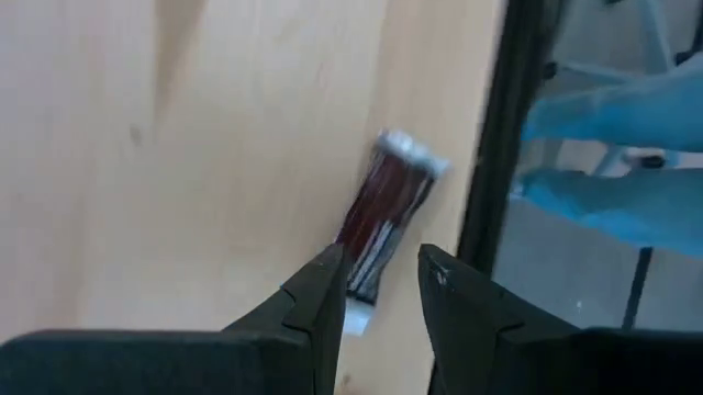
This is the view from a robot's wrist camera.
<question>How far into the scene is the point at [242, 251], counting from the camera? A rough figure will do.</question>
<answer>0.13 metres</answer>
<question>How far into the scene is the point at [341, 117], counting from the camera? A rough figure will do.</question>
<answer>0.13 metres</answer>
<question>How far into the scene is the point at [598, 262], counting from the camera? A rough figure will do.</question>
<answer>1.08 metres</answer>
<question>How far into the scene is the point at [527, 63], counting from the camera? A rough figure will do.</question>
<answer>0.15 metres</answer>
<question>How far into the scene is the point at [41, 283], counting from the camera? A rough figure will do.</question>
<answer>0.11 metres</answer>
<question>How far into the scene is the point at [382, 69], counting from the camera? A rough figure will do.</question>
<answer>0.14 metres</answer>
